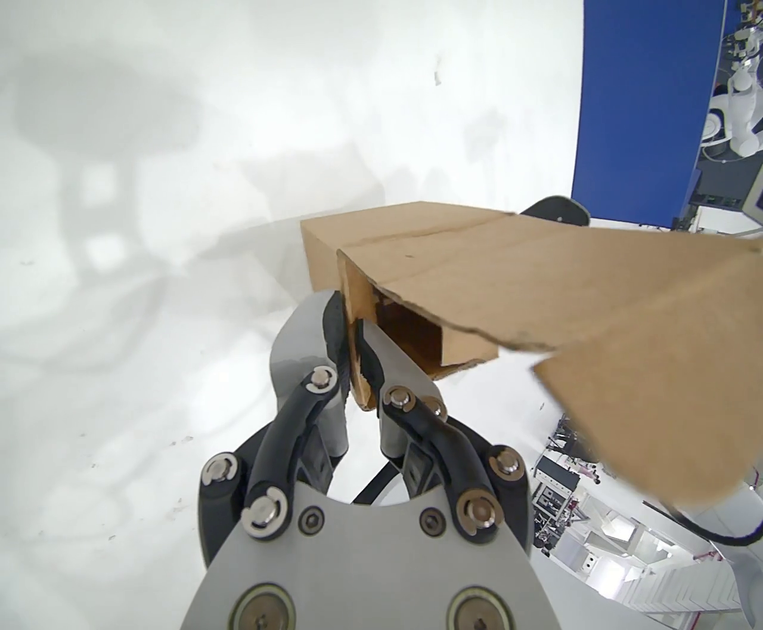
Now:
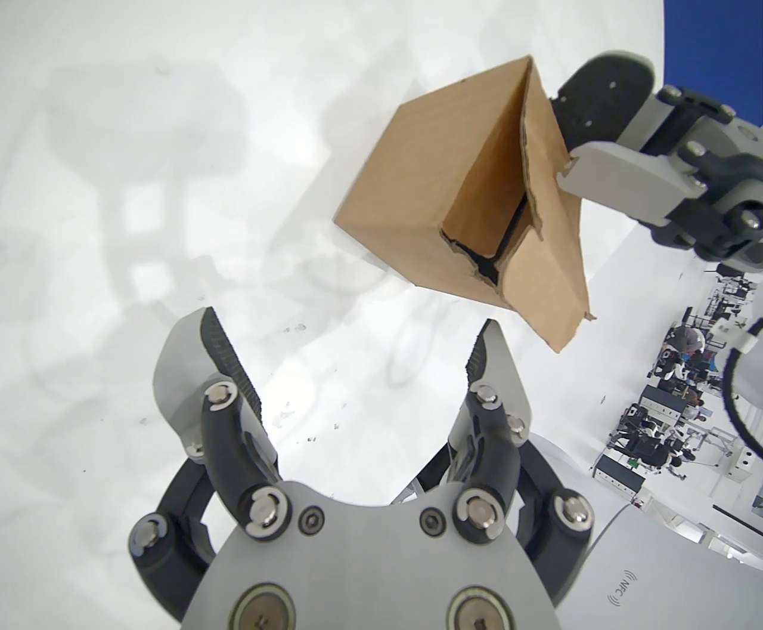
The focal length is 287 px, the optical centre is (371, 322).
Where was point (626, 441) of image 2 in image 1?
[563, 443]
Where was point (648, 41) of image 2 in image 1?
[559, 127]
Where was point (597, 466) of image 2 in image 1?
[538, 467]
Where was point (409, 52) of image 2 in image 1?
[289, 198]
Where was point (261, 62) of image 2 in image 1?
[127, 237]
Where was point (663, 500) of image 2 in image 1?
[598, 497]
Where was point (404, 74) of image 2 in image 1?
[284, 218]
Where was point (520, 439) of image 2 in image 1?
on the gripper
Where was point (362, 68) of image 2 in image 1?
[237, 222]
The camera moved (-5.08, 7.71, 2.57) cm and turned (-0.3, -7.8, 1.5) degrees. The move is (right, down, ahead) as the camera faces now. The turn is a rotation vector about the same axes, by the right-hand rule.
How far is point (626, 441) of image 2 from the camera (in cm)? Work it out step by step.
In image 1: (563, 443)
Lens distortion: too large to triangulate
Estimated depth ≈ 448.9 cm
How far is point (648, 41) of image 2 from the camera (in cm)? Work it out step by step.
In image 1: (559, 127)
Lens distortion: too large to triangulate
Estimated depth ≈ 29.4 cm
